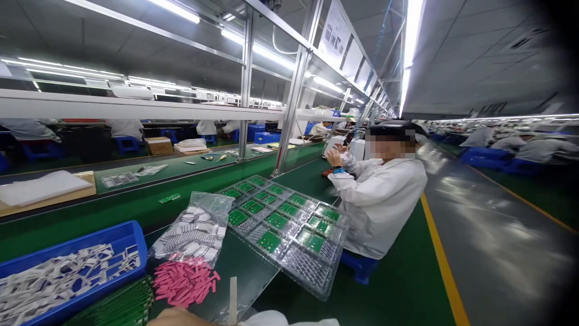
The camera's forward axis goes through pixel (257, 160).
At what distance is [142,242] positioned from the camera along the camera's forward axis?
1.182ft

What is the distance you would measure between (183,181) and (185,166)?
28.3cm

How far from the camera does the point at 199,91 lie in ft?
14.056

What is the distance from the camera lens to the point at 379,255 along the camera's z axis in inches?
32.35

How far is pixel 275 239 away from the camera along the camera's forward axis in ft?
1.495

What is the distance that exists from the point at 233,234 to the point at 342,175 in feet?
2.053

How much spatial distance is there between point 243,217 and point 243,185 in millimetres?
240

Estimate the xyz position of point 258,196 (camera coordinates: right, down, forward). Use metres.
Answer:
(0.003, 0.220, 0.659)

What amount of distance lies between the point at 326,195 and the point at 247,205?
0.599 m

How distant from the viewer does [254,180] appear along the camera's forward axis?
0.798 m

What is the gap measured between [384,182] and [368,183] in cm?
6.2

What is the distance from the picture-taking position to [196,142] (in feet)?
7.569

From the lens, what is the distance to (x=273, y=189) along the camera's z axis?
0.730 meters

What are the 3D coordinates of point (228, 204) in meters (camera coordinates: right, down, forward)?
(-0.114, 0.218, 0.530)

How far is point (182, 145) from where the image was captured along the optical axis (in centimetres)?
227.4

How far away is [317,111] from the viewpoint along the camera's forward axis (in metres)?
0.982

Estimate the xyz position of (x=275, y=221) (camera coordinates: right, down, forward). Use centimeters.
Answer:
(6.6, 30.0, 52.9)

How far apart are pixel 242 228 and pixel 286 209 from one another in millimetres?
211
